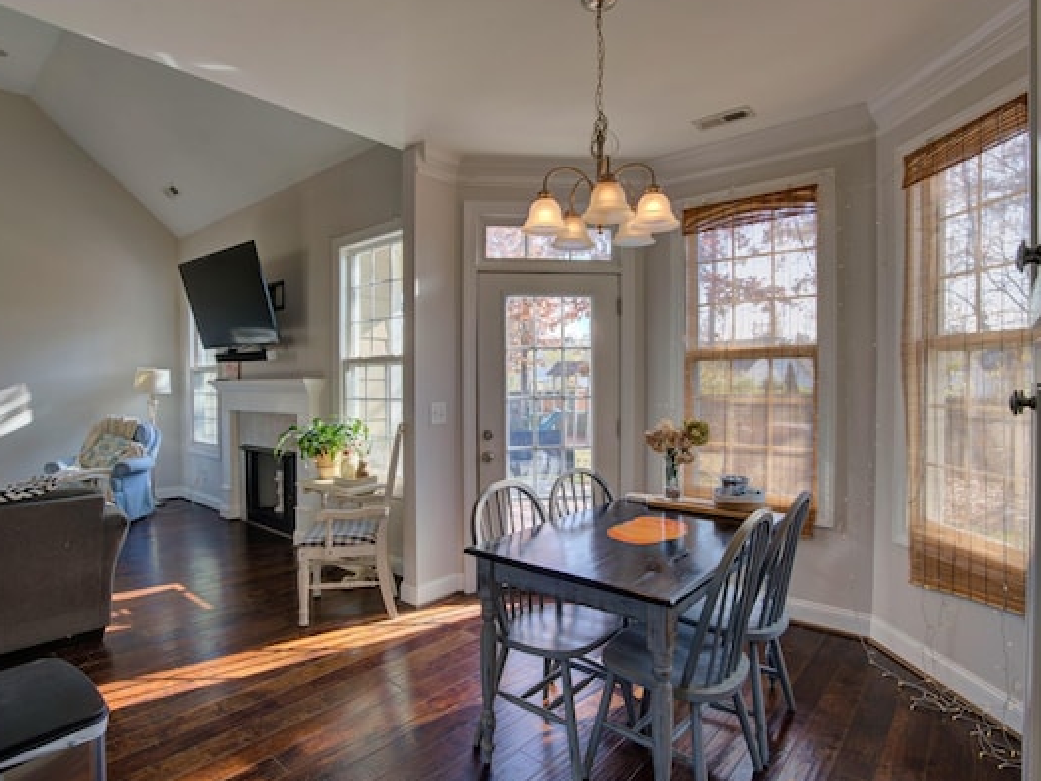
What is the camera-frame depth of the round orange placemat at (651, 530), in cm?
230.5
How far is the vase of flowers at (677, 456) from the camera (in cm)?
256.1
